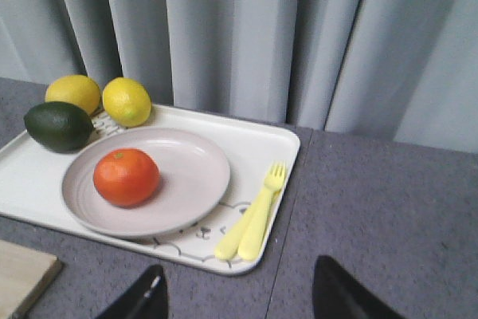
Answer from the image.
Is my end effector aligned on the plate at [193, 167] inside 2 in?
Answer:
No.
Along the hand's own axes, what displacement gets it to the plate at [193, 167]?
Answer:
Left by 2.3 in; down by 3.7 in; forward by 15.9 in.
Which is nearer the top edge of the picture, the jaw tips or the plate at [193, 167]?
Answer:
The plate at [193, 167].
